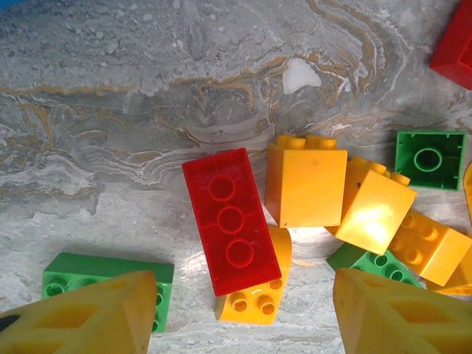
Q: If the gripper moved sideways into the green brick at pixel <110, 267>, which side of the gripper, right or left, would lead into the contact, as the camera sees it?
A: Left
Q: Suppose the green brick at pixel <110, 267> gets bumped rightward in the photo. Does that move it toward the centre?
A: Yes
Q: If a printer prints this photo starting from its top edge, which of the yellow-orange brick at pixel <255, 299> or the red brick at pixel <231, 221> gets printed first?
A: The red brick
